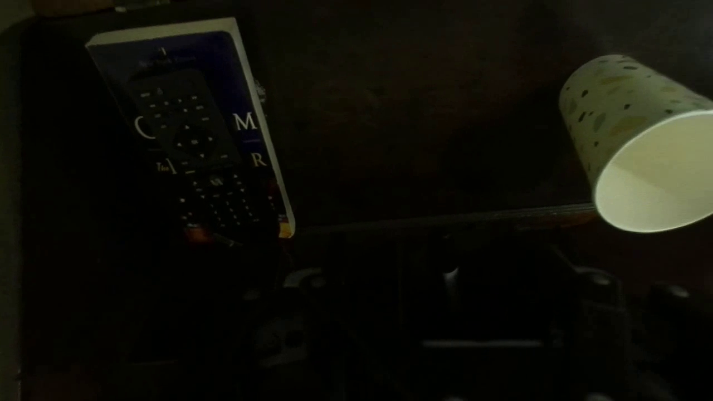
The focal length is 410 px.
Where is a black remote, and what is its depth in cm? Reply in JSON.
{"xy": [186, 120], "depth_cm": 28.3}
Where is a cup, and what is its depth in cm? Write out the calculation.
Position in the image: (604, 107)
Opposite edges: (636, 60), (636, 231)
Span in the image = 231 − 60 = 171 px
Actual span ≈ 11.6 cm
Depth = focal length × actual span / span in the image = 410 × 11.6 / 171 = 27.8 cm
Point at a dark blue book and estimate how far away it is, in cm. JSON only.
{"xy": [225, 66], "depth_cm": 28.4}
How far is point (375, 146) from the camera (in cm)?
35.5
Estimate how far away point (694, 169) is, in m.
0.256
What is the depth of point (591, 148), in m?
0.253
